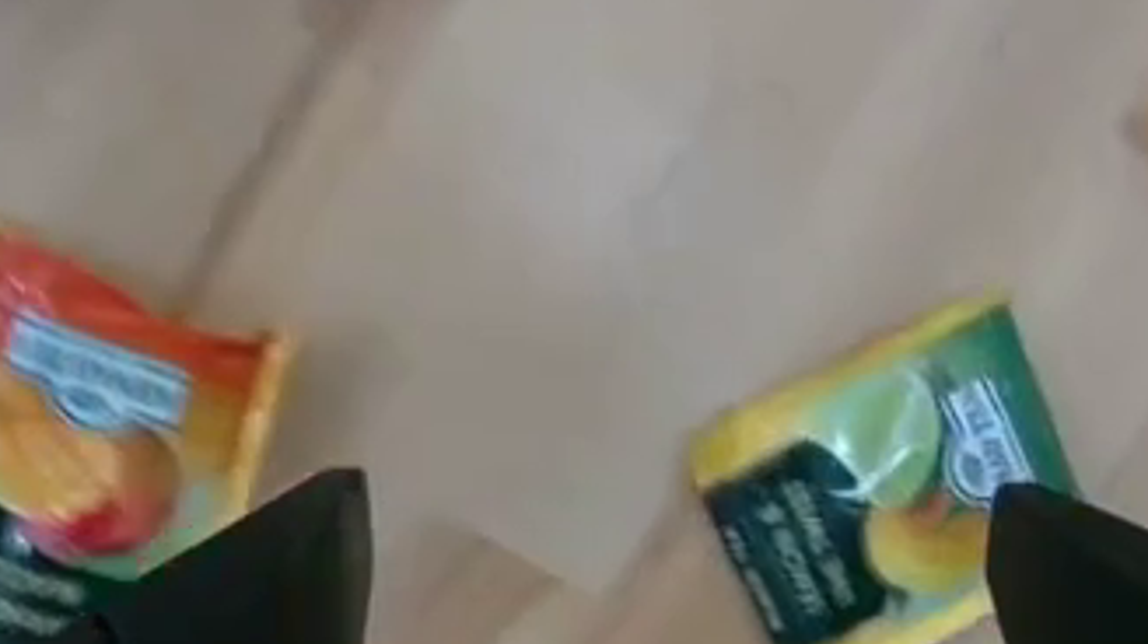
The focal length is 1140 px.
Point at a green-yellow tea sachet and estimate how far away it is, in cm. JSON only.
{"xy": [852, 470], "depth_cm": 23.5}
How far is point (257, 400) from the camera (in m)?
0.20
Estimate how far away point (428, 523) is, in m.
0.22
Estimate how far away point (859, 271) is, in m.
0.23
